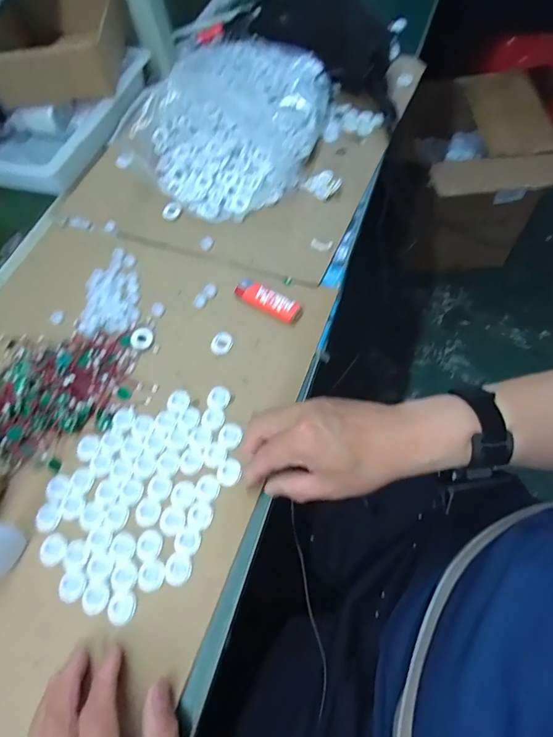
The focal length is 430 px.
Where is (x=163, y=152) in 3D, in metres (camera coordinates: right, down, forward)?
(-0.170, -0.326, 0.642)

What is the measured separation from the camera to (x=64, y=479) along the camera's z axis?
1.369 feet

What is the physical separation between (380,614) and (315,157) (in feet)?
1.907

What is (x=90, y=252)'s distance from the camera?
22.51 inches

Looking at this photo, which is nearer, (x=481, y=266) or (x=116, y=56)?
(x=116, y=56)

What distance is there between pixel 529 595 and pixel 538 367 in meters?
1.075

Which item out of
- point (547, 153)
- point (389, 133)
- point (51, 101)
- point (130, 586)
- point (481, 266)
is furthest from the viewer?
point (481, 266)

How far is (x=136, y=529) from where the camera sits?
0.389 meters

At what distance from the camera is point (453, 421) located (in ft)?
1.118

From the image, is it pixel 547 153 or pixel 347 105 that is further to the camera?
pixel 547 153

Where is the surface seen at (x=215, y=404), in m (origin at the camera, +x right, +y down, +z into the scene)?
(-0.064, 0.037, 0.440)

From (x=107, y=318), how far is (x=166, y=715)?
384 millimetres

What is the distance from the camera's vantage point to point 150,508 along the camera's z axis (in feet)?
1.301

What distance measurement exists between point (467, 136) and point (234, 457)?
1.249m

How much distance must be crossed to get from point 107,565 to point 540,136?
1293 mm

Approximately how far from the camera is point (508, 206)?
1156 mm

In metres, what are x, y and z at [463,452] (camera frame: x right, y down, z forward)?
(0.149, 0.067, 0.339)

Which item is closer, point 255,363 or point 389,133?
point 255,363

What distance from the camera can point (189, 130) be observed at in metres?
0.647

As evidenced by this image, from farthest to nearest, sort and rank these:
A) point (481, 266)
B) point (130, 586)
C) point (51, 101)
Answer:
point (481, 266), point (51, 101), point (130, 586)

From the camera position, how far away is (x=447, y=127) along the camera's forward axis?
125.3 centimetres

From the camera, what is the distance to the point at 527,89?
106.3 centimetres

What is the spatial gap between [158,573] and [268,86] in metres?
0.684
